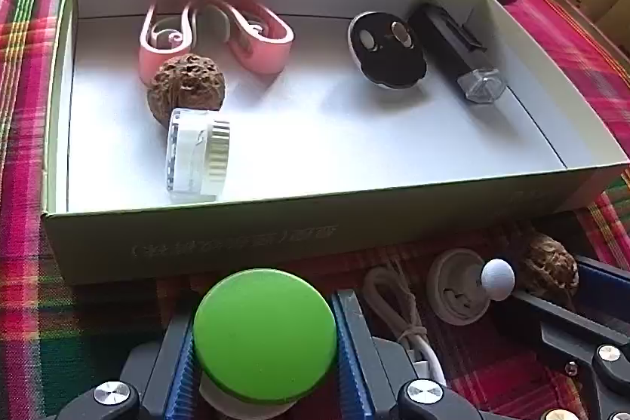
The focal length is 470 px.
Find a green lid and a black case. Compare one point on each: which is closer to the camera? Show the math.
Green lid: at (265, 332), depth ≈ 10.0 cm
Black case: at (385, 45), depth ≈ 20.9 cm
Comparison: 10.0 < 20.9
Closer: green lid
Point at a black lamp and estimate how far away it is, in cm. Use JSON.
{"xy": [462, 53], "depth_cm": 22.0}
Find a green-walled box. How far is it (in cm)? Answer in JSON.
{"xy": [265, 231], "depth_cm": 12.6}
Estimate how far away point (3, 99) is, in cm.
17.0
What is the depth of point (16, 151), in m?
0.154
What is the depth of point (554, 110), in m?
0.214
